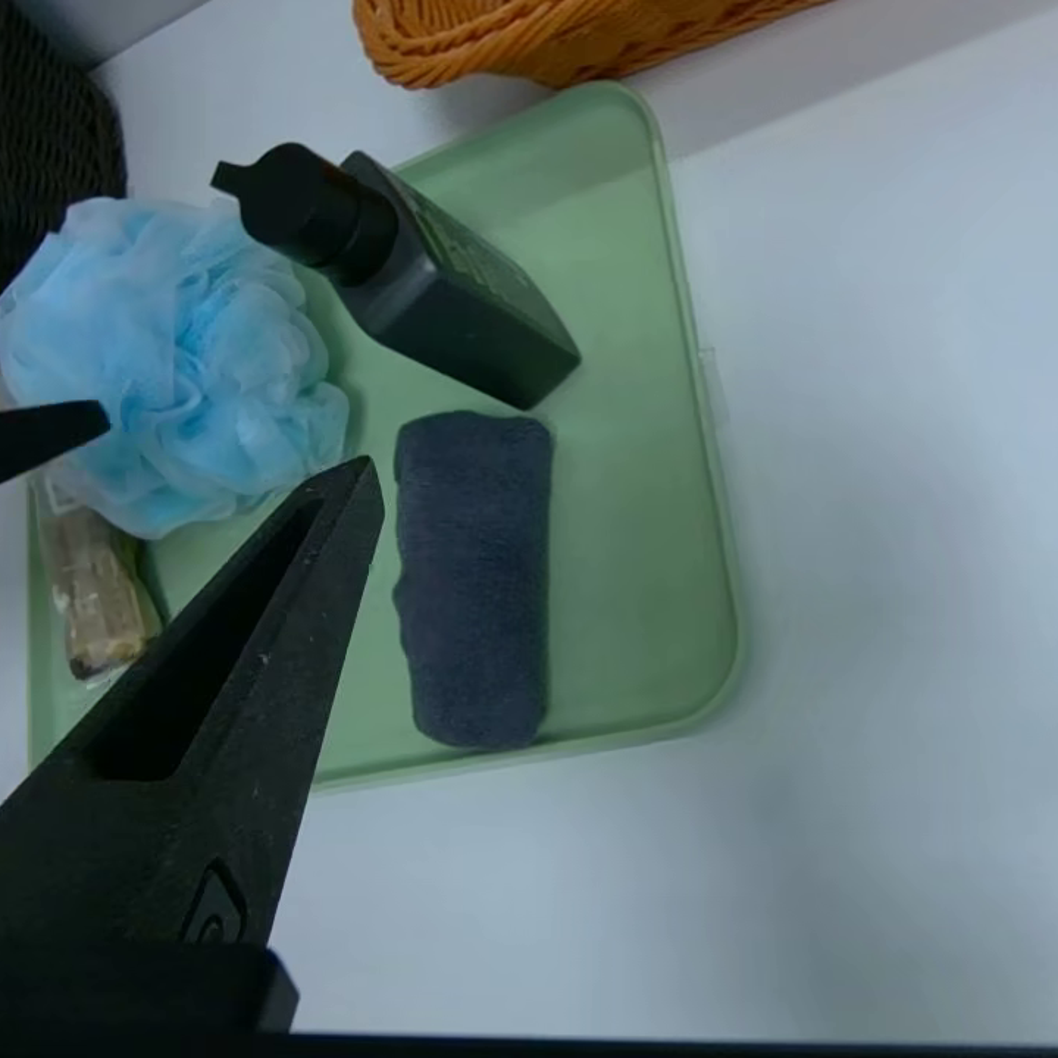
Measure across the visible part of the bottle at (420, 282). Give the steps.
Real span: about 13.8 cm
Edge pixels: (253, 164), (560, 382)
Span in pixels = sqrt((560 - 253)^2 + (382 - 164)^2) = 377 px
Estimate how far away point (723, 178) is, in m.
0.38
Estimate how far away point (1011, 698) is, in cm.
30.6
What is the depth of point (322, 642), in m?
0.10
